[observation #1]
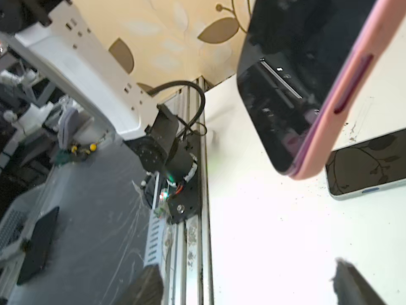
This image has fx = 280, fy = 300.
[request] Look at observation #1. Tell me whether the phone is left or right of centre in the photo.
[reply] right
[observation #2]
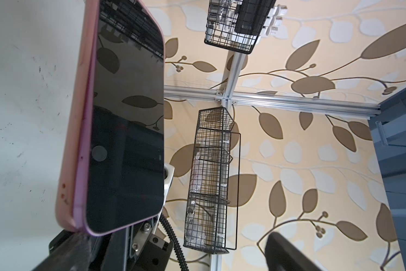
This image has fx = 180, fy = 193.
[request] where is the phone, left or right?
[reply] left
